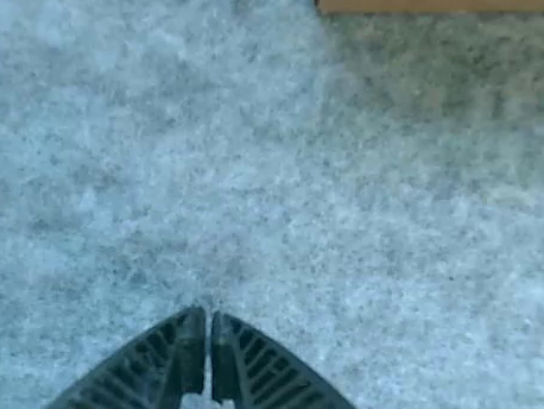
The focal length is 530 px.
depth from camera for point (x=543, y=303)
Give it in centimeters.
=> 13.6 cm
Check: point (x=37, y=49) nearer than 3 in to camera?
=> No
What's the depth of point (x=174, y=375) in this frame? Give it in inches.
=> 4.1 in
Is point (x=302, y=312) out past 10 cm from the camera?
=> Yes
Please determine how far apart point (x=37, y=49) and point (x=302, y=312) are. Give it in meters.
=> 0.103 m
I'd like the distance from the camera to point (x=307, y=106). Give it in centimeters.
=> 14.5 cm
